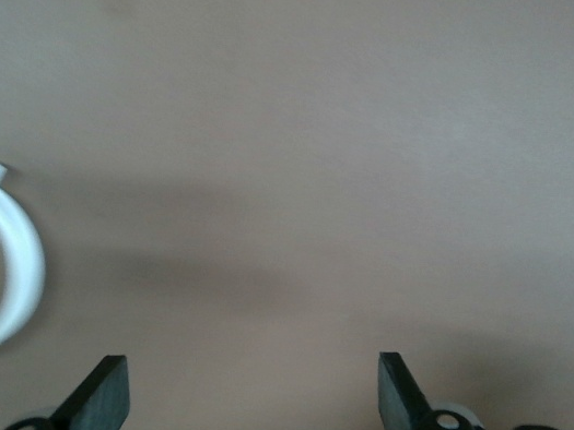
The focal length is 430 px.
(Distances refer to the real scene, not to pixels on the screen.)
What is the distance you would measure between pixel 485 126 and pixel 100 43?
31.2 centimetres

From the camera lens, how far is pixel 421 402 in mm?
119

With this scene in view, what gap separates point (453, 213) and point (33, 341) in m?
0.367

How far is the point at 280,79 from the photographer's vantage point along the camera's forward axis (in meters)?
0.329

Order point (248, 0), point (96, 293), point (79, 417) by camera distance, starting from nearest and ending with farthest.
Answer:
point (79, 417)
point (248, 0)
point (96, 293)

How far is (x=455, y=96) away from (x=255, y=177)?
0.172m

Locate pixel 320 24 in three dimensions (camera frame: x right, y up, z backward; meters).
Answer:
(0.026, 0.148, -0.324)

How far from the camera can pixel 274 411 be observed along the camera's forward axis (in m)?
0.372

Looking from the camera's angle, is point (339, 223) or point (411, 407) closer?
point (411, 407)

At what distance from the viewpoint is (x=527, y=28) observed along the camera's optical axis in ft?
1.079

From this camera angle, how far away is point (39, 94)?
1.066 feet

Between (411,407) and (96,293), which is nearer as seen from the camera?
(411,407)

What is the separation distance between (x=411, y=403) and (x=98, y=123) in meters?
0.307

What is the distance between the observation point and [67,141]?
331mm

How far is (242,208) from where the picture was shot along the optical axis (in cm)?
34.4

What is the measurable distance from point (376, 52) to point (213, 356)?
0.283 metres

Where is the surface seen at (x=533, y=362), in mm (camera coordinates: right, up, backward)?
(215, -129, -373)

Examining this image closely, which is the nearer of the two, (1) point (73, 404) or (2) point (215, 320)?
(1) point (73, 404)

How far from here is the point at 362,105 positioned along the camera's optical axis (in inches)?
13.15

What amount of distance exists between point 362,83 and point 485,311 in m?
0.219

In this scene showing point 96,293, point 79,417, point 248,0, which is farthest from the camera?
point 96,293

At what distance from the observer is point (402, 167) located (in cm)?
34.3

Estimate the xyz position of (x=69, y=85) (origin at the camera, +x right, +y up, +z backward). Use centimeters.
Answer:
(-17.0, 10.1, -32.5)
